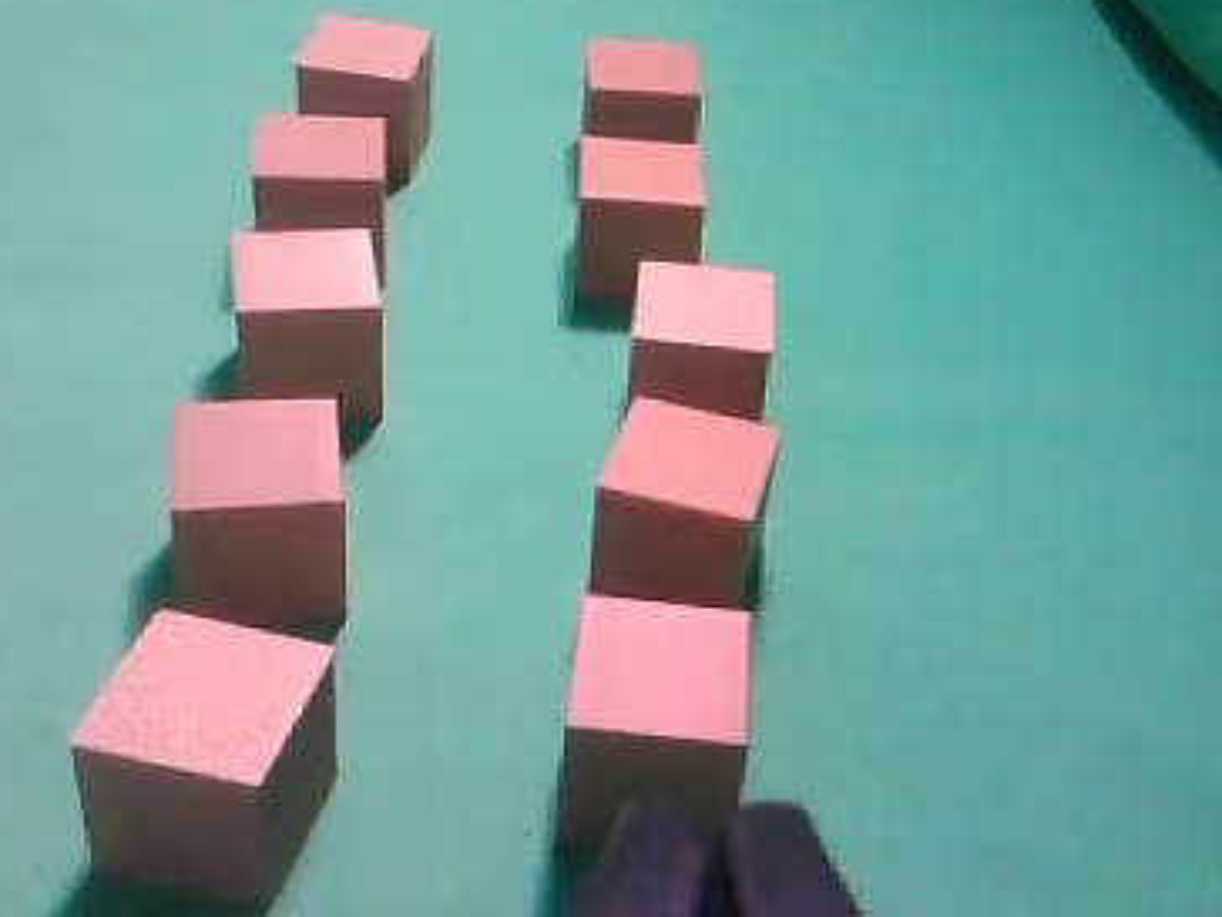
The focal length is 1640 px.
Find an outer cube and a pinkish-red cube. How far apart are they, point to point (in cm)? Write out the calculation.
Outer cube: pixel (253, 488), depth: about 29.5 cm
Pinkish-red cube: pixel (357, 68), depth: about 43.1 cm
Offset across the image: about 10.5 cm
Depth offset = 43.1 - 29.5 = 13.6 cm
Total distance = sqrt(offset across the image^2 + depth offset^2) = sqrt(10.5^2 + 13.6^2) = 17.2 cm
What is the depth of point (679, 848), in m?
0.106
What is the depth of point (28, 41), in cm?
47.6
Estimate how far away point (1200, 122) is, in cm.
53.7
